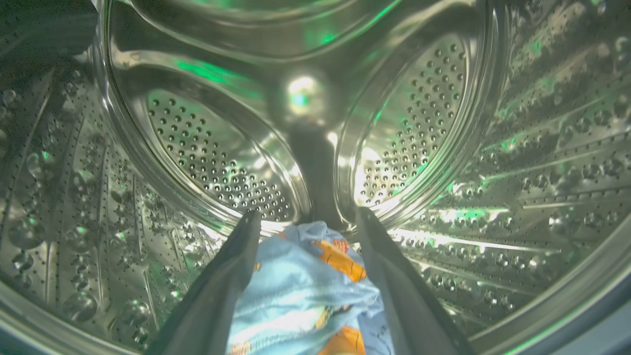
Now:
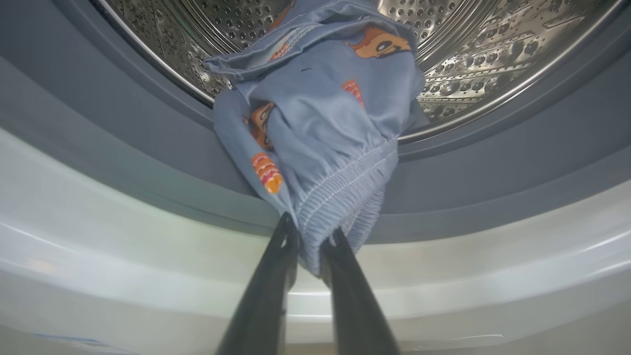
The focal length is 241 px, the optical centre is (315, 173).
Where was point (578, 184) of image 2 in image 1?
out of view
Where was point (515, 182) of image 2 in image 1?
out of view
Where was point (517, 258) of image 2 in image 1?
out of view
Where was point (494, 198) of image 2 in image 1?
out of view
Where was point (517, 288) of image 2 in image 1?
out of view
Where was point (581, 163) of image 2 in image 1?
out of view
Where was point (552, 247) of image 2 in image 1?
out of view
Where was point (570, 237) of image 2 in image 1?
out of view
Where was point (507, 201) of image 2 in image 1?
out of view
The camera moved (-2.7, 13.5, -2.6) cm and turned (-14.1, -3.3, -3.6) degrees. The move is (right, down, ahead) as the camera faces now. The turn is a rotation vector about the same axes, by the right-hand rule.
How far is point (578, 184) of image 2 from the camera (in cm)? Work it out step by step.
Same point in image 1: out of view, so can't triangulate
Estimated depth ≈ 9.4 cm
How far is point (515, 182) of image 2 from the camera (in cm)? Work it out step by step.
Same point in image 1: out of view, so can't triangulate
Estimated depth ≈ 10.9 cm
